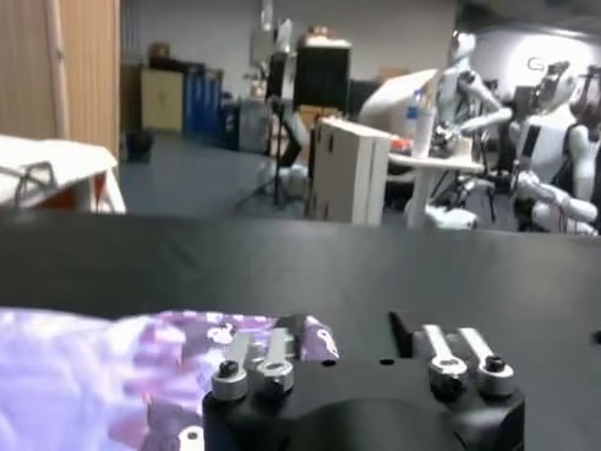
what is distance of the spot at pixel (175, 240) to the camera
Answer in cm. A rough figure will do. Around 53 centimeters.
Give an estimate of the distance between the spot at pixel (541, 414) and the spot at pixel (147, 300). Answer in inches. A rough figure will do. Estimated: 14 inches.
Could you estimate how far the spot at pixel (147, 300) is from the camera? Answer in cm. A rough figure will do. 39 centimeters from the camera.
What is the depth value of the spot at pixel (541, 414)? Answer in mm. About 278 millimeters.
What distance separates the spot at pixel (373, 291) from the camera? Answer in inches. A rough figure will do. The camera is 17 inches from the spot at pixel (373, 291).
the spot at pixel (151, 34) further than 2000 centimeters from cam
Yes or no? no
